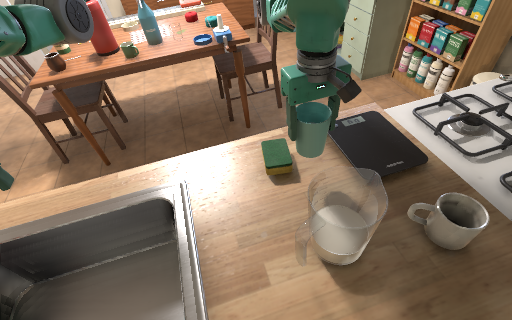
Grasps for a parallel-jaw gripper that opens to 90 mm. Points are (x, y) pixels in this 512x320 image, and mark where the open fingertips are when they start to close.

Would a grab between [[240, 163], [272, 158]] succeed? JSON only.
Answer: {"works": false, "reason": "finger_hits_object"}

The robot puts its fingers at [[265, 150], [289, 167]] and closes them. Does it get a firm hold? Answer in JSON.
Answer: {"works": false, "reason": "too_narrow"}

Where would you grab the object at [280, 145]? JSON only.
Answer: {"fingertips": [[260, 161], [293, 156]]}

